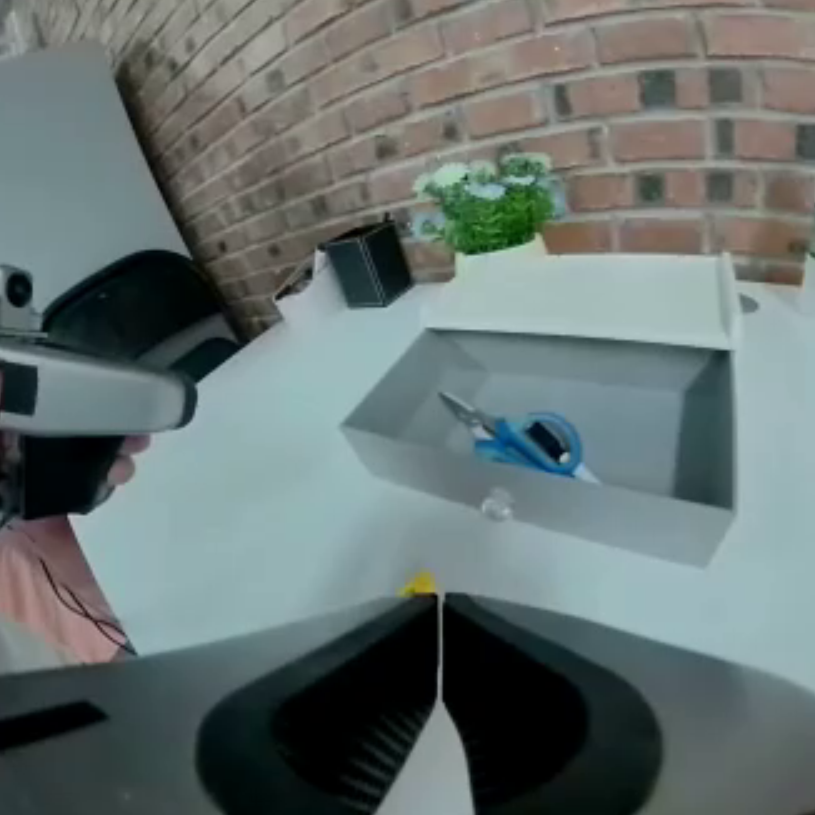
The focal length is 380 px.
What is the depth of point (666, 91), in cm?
30.8
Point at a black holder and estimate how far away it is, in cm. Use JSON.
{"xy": [363, 256], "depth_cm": 53.0}
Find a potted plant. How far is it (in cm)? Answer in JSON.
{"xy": [498, 206], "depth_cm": 39.8}
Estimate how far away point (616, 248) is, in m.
0.46
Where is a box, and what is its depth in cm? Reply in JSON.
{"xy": [648, 406], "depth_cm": 26.1}
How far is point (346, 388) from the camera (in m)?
0.41
